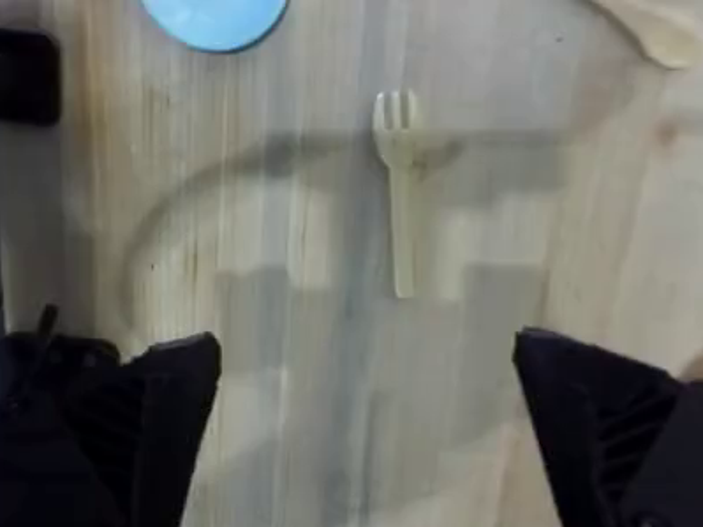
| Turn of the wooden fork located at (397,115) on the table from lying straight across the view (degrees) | 89 |
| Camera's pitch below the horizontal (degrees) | 77 |
